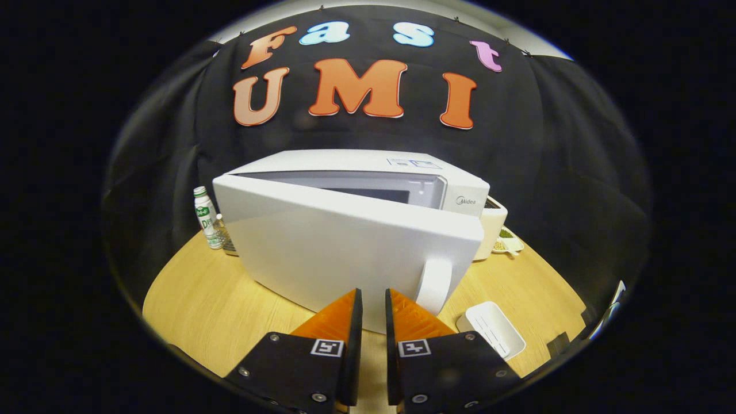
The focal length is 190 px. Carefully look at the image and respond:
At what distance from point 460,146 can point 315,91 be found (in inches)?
24.20

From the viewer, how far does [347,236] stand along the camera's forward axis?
14.3cm

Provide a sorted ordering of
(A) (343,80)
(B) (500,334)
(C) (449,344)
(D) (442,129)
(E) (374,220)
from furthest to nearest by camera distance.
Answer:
(D) (442,129), (A) (343,80), (B) (500,334), (E) (374,220), (C) (449,344)

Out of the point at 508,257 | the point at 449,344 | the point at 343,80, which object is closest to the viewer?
the point at 449,344

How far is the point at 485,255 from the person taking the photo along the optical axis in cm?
40.5

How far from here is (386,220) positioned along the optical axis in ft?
0.415

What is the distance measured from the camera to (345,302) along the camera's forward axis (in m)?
0.120

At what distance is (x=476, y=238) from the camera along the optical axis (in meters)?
0.112

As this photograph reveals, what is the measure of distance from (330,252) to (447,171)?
0.217 metres

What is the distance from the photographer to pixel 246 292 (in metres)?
0.279

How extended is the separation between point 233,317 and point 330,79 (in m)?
0.835

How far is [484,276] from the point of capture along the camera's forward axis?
36.3 cm

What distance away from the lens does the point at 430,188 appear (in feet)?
0.825

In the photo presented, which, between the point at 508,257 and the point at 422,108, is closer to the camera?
the point at 508,257

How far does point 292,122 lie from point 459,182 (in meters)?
0.668

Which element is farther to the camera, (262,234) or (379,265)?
(262,234)

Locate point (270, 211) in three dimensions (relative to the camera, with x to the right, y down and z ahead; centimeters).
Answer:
(-9.9, -0.4, 16.3)

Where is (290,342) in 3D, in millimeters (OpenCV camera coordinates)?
(-39, 69, 62)

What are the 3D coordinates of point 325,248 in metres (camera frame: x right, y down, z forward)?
(-0.042, 0.034, 0.159)

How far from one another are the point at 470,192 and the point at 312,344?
0.814 feet

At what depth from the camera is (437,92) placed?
535mm

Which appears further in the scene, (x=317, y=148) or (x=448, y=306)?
(x=317, y=148)

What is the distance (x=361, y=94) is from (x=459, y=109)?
379 millimetres
